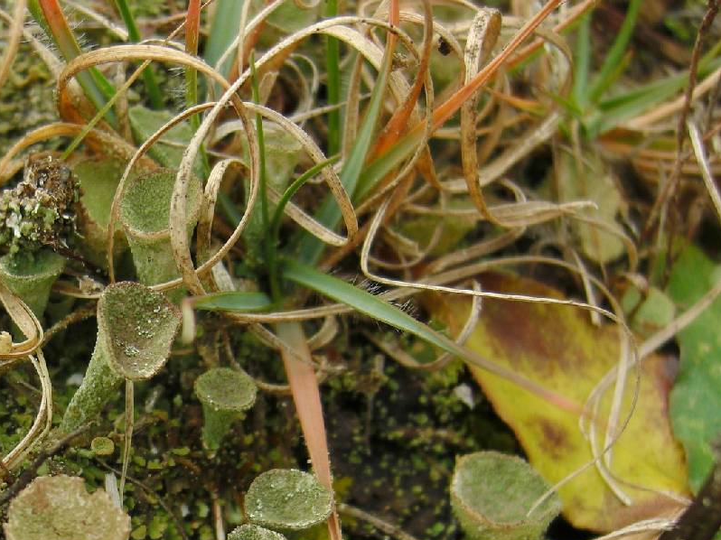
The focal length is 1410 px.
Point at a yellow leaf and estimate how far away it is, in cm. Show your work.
Location: (573, 378)
Edge pixels: (480, 278), (664, 515)
Span in the image = sqrt((664 - 480)^2 + (515 - 278)^2) = 300 px
Physical span: about 2.3 cm
Distance from the camera = focal length * physical span / span in the image = 1410 * 2.3 / 300 = 10.8 cm
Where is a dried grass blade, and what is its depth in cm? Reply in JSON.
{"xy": [319, 459], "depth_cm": 9.9}
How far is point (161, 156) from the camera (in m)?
0.101
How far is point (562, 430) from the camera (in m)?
0.106
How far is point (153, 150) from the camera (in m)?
0.101
